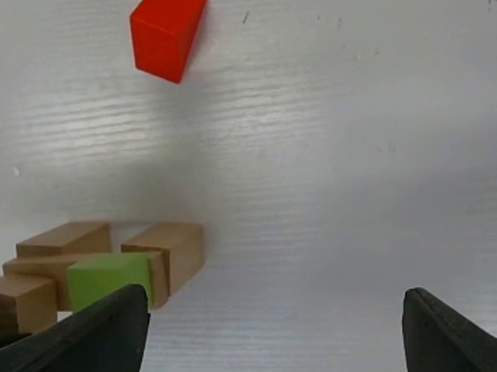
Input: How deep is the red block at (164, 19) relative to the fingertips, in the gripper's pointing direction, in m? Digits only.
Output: 0.163
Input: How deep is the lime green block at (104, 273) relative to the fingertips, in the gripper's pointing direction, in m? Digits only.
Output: 0.049
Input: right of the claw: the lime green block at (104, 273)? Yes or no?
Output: no
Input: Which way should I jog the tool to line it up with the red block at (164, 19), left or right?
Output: left
